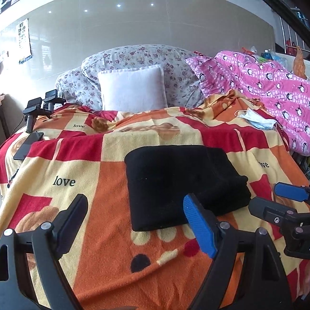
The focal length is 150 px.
Q: How much extra depth does the white pillow at x=131, y=88 have over the face mask at x=255, y=119?
A: 0.243 meters
Q: Find how much deeper the surface at x=174, y=72 is than the surface at x=60, y=189 in this image.
A: 0.629 meters
Q: Estimate depth: the surface at x=183, y=146.
A: 0.277 meters
Q: What's the camera's distance to the surface at x=107, y=44?
A: 0.917 meters
Q: How far away from the viewer does the surface at x=47, y=259 sit?
A: 0.039 meters
